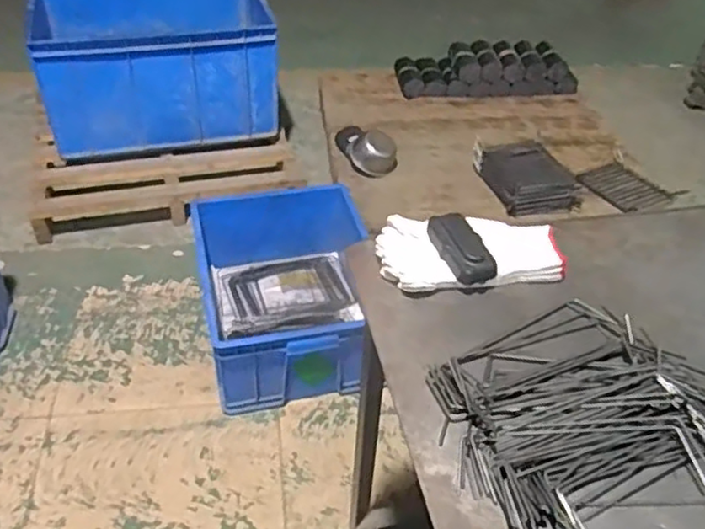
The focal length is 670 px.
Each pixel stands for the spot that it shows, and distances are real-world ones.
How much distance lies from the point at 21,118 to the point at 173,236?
0.82m

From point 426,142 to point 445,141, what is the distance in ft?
0.20

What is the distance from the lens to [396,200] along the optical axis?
194.6cm

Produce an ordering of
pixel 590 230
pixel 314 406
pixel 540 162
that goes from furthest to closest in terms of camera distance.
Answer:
pixel 540 162
pixel 314 406
pixel 590 230

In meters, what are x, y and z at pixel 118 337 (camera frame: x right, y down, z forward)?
(-0.578, 0.180, 1.665)

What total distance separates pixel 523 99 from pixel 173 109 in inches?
48.69

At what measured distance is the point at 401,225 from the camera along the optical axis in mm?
843

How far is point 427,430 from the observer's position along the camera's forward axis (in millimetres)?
638

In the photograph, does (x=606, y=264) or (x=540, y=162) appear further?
(x=540, y=162)

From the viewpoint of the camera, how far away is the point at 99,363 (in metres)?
1.60

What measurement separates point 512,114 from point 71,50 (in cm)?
141.3

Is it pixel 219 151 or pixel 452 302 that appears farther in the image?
pixel 219 151

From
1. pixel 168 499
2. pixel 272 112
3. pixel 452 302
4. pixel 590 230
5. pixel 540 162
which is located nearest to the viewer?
pixel 452 302

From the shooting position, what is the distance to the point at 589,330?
0.73 m

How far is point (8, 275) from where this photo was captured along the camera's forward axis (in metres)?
1.80

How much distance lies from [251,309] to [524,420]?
3.875 feet

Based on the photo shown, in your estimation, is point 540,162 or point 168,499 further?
point 540,162

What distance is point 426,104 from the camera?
94.64 inches

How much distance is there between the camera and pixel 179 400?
5.029 ft

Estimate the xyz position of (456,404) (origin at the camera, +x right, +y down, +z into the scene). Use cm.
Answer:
(9.9, 13.4, 64.6)

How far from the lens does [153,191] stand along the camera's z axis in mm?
2021

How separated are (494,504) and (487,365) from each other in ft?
0.49

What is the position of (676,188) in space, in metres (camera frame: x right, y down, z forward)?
(0.955, -0.224, 1.984)
